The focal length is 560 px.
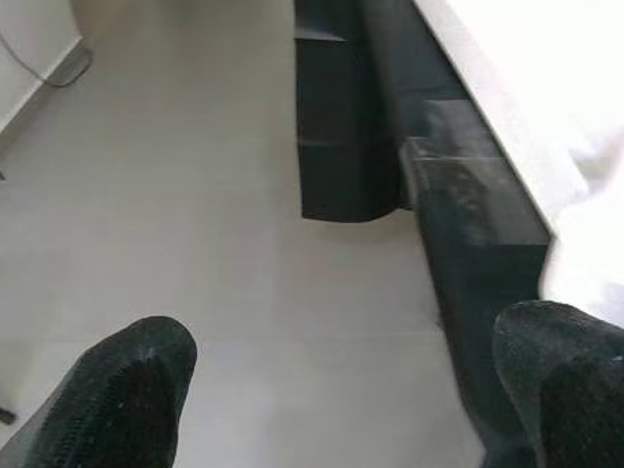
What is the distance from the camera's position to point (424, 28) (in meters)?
0.486

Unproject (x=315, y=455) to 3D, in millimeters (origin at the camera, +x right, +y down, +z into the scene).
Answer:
(6, 367, 901)

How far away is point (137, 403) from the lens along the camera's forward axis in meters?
0.075

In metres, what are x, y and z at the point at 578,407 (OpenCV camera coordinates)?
(0.036, 0.023, 0.073)

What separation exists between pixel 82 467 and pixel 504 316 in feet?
0.236

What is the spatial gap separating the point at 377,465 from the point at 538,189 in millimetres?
716

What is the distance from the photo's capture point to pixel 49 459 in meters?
0.061

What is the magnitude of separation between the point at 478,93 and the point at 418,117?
4.3cm

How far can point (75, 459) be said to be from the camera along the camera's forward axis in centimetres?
6.2

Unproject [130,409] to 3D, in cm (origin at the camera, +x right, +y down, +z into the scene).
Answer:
(-2.4, 2.4, 7.3)

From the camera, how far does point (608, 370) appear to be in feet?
0.230

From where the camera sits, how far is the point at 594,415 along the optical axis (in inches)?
2.78

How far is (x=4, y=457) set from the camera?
2.51 inches

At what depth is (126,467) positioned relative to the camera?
0.228 ft

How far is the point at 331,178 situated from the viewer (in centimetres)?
101.3
